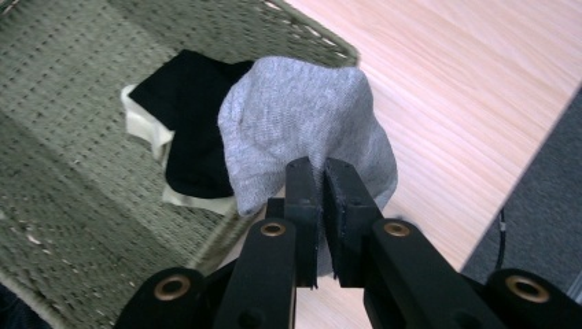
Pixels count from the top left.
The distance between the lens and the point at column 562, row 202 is 958 millimetres.
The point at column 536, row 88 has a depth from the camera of 326 millimetres.
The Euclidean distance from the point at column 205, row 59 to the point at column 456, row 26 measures 285 millimetres.
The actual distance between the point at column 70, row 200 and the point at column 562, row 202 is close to 1286 millimetres.
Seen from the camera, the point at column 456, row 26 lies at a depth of 340 millimetres.
